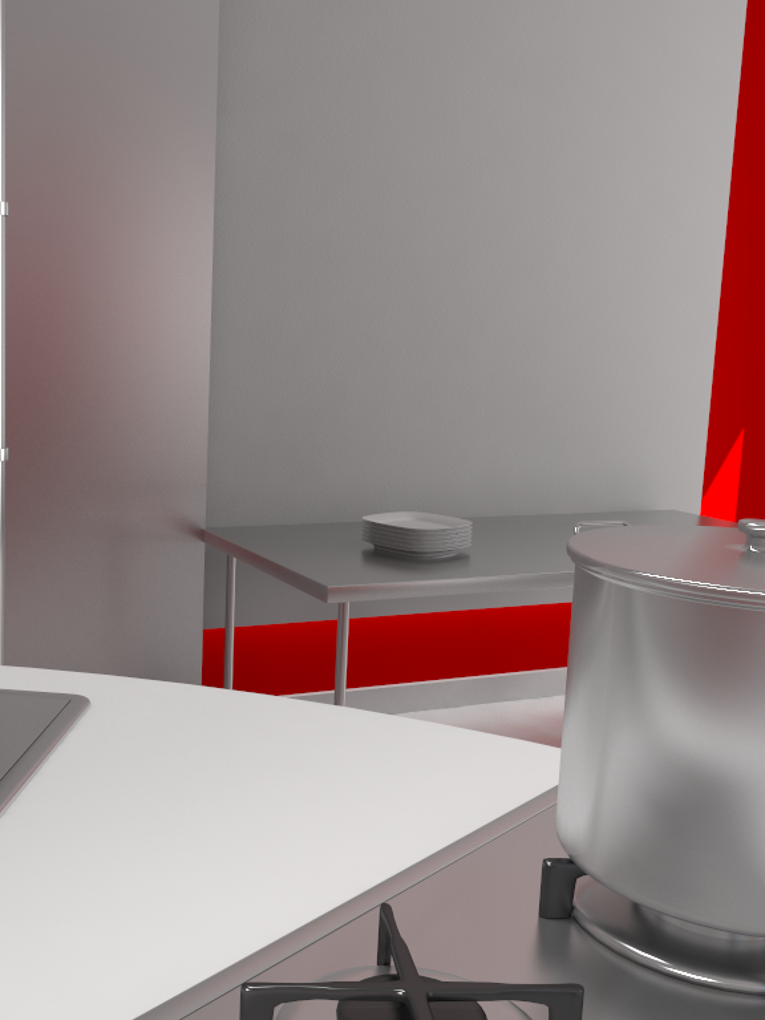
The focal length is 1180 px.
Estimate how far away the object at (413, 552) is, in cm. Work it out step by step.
Opposite edges: (369, 544), (470, 544)
True size ≈ 24.1 cm
Apparent size = 470 - 369 = 101 px
Depth = focal length · true size / apparent size = 1180 · 24.1 / 101 = 281.6 cm
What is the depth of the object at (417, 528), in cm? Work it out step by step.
Opposite edges: (363, 525), (472, 529)
True size ≈ 25.7 cm
Apparent size = √((472 - 363)² + (529 - 525)²) = 109 px
Depth = focal length · true size / apparent size = 1180 · 25.7 / 109 = 278.2 cm
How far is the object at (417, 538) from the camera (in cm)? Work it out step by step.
Opposite edges: (363, 539), (470, 532)
True size ≈ 25.4 cm
Apparent size = √((470 - 363)² + (539 - 532)²) = 107 px
Depth = focal length · true size / apparent size = 1180 · 25.4 / 107 = 280.1 cm
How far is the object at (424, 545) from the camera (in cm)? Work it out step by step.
Opposite edges: (369, 543), (471, 543)
True size ≈ 24.3 cm
Apparent size = 471 - 369 = 102 px
Depth = focal length · true size / apparent size = 1180 · 24.3 / 102 = 281.1 cm
